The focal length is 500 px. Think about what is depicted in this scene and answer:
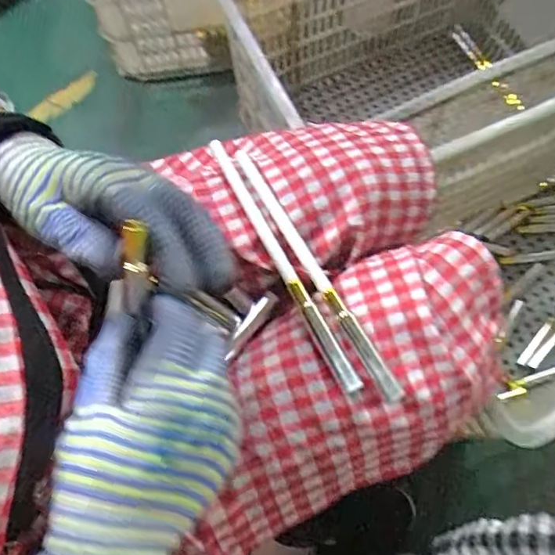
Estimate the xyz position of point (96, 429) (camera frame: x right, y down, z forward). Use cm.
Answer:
(-8.2, 6.9, 22.9)

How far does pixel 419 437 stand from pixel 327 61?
27.84 inches

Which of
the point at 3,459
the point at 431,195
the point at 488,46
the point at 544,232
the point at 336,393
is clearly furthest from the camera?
the point at 488,46

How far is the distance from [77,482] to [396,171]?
1.049ft

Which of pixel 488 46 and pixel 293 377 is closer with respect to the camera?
pixel 293 377

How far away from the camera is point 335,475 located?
0.362 m

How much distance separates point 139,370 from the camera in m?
0.230

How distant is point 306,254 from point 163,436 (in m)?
0.185

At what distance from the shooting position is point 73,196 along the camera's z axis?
0.893ft

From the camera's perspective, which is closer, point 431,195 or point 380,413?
point 380,413

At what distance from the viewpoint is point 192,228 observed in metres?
0.268

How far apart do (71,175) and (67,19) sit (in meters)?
0.731

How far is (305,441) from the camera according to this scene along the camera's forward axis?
34.5 cm

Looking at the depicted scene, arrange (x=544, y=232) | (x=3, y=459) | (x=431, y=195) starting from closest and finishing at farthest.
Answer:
(x=3, y=459), (x=431, y=195), (x=544, y=232)

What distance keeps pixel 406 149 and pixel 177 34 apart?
23.86 inches

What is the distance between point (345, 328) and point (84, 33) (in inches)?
30.12

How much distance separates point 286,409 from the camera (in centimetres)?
34.5

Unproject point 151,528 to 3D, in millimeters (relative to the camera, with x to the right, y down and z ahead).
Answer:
(-57, 113, 226)

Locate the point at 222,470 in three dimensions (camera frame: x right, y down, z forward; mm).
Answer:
(-27, 95, 246)

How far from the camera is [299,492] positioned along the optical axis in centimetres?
36.1

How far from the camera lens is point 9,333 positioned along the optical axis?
241 millimetres

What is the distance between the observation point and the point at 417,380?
353mm

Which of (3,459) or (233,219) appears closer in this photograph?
(3,459)
